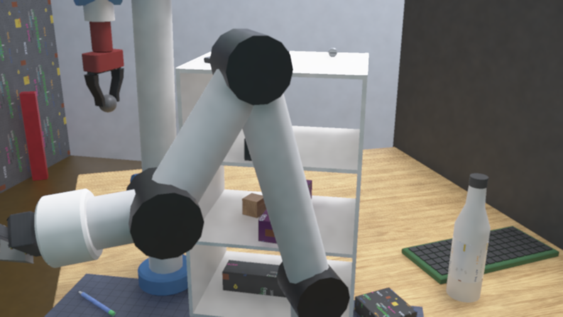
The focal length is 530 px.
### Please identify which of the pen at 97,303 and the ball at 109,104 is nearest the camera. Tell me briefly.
The pen, I think.

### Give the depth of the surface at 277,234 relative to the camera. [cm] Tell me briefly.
Looks like 63.8 centimetres.

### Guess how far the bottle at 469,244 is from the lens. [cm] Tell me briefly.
91.4 centimetres, roughly.

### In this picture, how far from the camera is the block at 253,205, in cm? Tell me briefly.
Estimated at 93.1 centimetres.

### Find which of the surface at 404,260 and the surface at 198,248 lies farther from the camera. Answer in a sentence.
The surface at 404,260 is the more distant one.

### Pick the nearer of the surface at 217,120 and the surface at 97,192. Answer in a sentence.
The surface at 217,120 is closer.

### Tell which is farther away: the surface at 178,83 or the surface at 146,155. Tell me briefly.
Farther: the surface at 146,155

